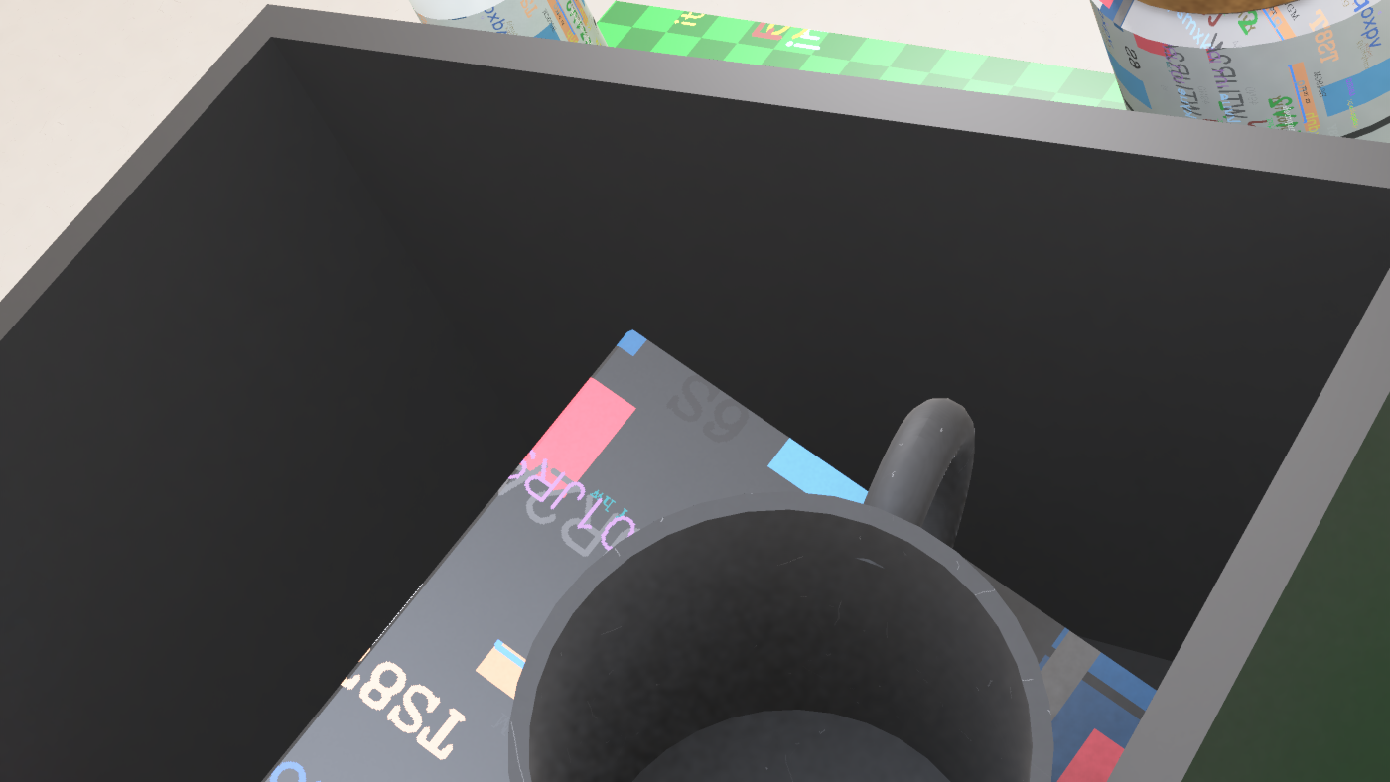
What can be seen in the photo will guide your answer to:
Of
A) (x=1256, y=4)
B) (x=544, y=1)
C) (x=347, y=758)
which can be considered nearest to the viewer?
(x=347, y=758)

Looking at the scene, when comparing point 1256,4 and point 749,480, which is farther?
point 1256,4

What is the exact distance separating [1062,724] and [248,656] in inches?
9.29

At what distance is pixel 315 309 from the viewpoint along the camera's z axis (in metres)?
0.599

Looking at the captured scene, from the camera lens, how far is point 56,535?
0.550 meters

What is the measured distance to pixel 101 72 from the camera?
2446mm

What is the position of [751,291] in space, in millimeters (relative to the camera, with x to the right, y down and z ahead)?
(12, -22, 544)

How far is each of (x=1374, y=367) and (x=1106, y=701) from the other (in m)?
0.090

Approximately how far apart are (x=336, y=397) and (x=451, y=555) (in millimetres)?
161

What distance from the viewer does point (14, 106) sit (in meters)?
2.465

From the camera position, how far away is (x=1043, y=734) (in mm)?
350

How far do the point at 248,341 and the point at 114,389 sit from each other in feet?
0.130

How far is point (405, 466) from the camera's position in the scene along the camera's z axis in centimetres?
63.4

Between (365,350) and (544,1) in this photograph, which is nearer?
(365,350)

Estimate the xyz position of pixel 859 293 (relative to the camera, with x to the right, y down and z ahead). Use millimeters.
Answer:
(34, -20, 521)

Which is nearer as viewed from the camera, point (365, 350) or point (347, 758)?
point (347, 758)

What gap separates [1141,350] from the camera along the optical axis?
0.482 m

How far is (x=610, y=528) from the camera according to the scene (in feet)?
1.504

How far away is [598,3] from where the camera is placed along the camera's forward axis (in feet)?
7.229

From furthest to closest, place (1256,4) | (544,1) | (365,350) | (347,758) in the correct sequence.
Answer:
(544,1)
(365,350)
(1256,4)
(347,758)

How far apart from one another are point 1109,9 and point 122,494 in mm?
251

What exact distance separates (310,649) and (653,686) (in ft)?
0.741

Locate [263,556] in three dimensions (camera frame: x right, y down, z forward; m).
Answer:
(-0.104, 0.040, 0.600)
